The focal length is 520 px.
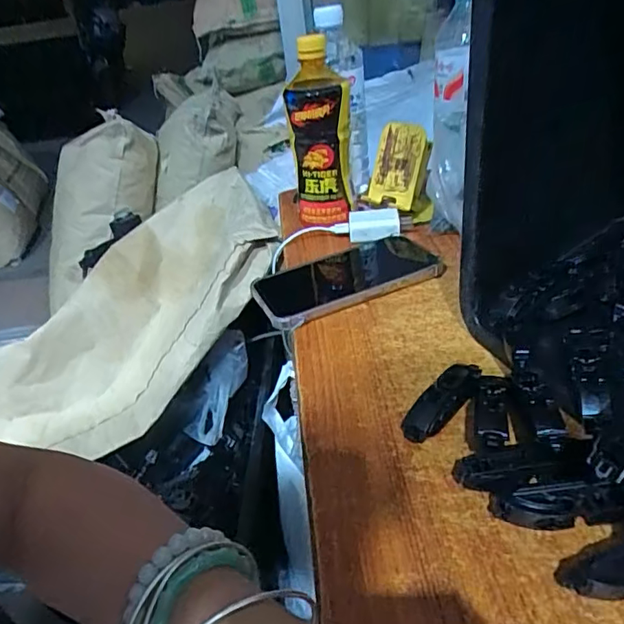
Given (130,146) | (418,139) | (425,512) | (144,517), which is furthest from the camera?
(130,146)

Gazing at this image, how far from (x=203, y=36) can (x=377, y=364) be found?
1728 millimetres

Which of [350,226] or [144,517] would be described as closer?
[144,517]

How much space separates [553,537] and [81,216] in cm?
139.8

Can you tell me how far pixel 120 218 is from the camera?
1411 mm

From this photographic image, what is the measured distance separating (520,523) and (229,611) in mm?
162

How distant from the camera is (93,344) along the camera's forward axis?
0.785 m

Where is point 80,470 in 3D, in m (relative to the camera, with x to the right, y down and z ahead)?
(-0.122, 0.083, 0.275)

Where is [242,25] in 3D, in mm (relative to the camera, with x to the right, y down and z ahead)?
(-227, -941, 1714)

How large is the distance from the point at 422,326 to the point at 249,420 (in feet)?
1.639

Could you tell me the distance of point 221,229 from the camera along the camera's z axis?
80.4cm

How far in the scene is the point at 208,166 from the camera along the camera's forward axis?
4.559 ft

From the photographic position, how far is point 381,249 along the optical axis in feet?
2.243

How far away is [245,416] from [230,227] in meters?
0.310

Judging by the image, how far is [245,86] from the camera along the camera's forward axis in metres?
1.778

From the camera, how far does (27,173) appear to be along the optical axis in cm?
253.9

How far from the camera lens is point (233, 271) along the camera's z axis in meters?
0.740

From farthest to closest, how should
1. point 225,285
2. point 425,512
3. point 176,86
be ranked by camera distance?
point 176,86
point 225,285
point 425,512

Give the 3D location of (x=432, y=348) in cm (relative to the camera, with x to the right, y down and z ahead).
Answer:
(9.2, 2.8, 39.8)

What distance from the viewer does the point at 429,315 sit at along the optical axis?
1.426ft

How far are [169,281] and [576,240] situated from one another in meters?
0.606

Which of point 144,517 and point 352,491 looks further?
point 352,491

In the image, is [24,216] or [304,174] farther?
[24,216]
